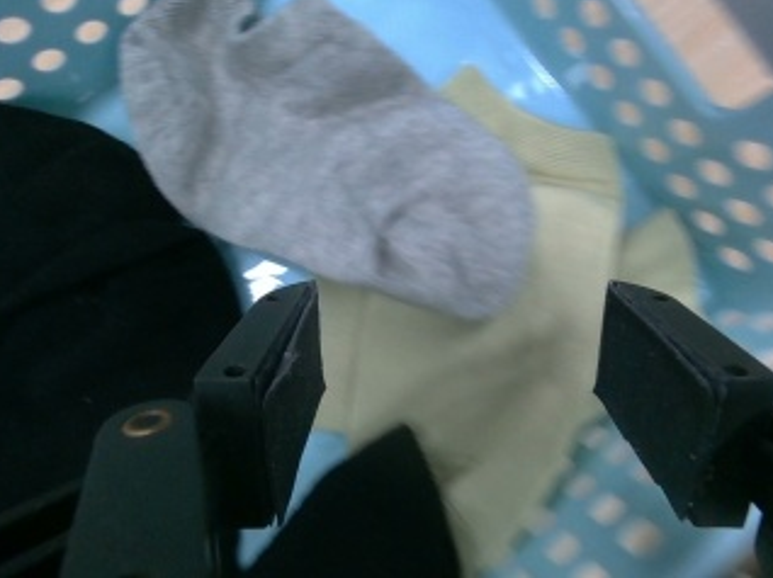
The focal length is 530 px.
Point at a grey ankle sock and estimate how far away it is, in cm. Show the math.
Position in the image: (309, 151)
Opposite edges: (122, 60), (531, 216)
Span in pixels = √((531 − 122)² + (216 − 60)²) = 438 px
True span ≈ 13.7 cm
Depth = focal length × true span ÷ span in pixels = 530 × 13.7 ÷ 438 = 16.6 cm
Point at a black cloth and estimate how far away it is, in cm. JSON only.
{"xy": [71, 314], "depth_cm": 15.6}
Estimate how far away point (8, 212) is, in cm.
15.8
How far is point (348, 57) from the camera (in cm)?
17.1
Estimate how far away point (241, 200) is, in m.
0.168
